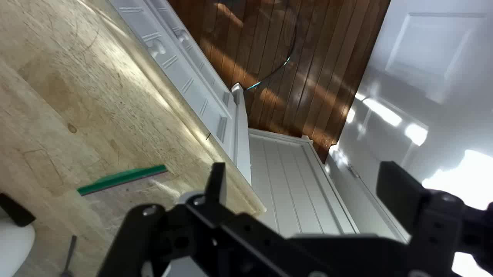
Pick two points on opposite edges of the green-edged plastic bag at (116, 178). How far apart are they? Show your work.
Actual size ≈ 16.9 cm
Opposite edges: (77, 190), (165, 165)
Size in the image = √((165 − 77)² + (190 − 165)²) = 91 px
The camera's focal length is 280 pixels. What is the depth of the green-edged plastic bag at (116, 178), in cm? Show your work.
Depth = focal length × actual size / size in the image = 280 × 16.9 / 91 = 52.0 cm
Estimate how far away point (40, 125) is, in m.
0.45
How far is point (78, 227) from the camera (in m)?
0.54
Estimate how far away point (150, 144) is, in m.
0.47
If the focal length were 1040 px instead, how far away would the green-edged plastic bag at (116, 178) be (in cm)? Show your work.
Depth = focal length × actual size / size in the image = 1040 × 16.9 / 91 = 193.1 cm
